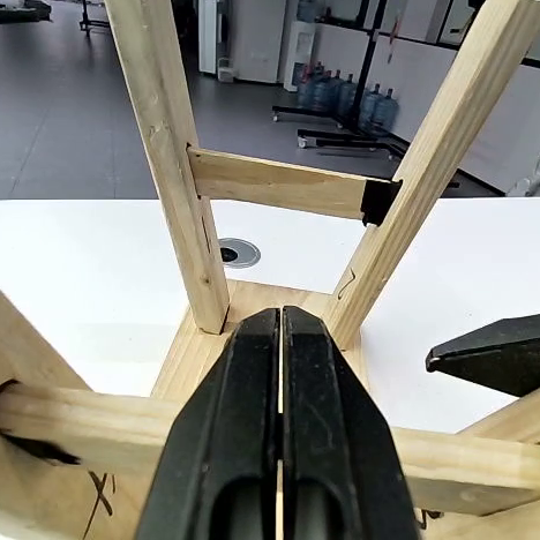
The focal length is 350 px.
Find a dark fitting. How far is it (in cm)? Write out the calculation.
Pixel: (381, 201)
Endpoints: (375, 225), (383, 181)
Size in the image = √((383 - 375)² + (225 - 181)²) = 45 px
Real size ≈ 2.6 cm
Depth = focal length · real size / size in the image = 350 · 2.6 / 45 = 20.2 cm
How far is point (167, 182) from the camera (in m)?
0.188
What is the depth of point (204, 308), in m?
0.255
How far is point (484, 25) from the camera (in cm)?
16.4
